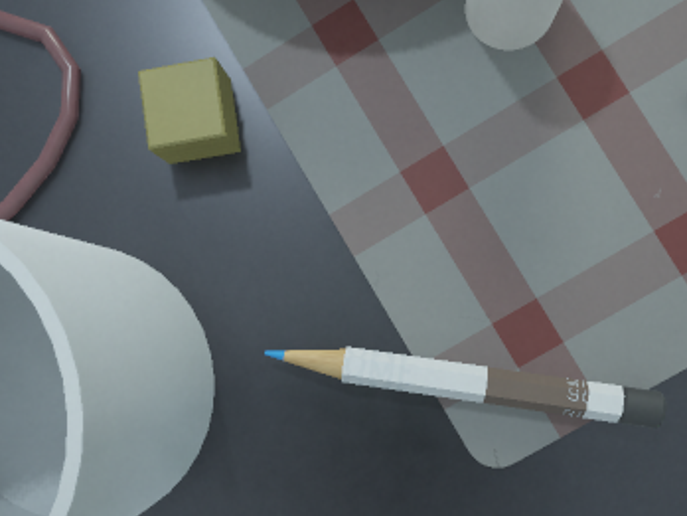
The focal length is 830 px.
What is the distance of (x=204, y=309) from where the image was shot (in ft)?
0.838

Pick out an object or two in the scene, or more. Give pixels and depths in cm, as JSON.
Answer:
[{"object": "cube", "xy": [188, 111], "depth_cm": 23.7}, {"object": "pencil", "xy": [484, 384], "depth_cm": 23.6}]

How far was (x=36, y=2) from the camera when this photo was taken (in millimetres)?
268

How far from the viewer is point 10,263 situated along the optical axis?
0.151 m

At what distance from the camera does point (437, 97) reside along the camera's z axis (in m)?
0.254

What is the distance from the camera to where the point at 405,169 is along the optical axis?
25.3 centimetres

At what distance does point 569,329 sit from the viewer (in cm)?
24.5

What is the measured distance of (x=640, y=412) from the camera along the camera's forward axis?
23.2 cm

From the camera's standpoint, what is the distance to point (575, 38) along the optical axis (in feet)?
0.828
